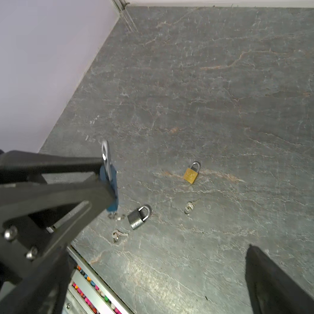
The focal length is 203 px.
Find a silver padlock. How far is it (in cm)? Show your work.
Location: (139, 217)
Endpoints: (129, 223), (150, 207)
Apparent size = sqrt((150 - 129)**2 + (223 - 207)**2) = 26 px
True size ~ 5.5 cm
Depth = focal length * true size / apparent size = 203 * 5.5 / 26 = 42.9 cm
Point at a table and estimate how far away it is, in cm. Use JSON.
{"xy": [304, 125], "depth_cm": 37.8}
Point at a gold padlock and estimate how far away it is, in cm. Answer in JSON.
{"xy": [190, 174], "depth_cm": 42.2}
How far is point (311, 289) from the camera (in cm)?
29.7
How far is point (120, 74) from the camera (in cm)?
63.9
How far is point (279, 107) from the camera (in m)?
0.41
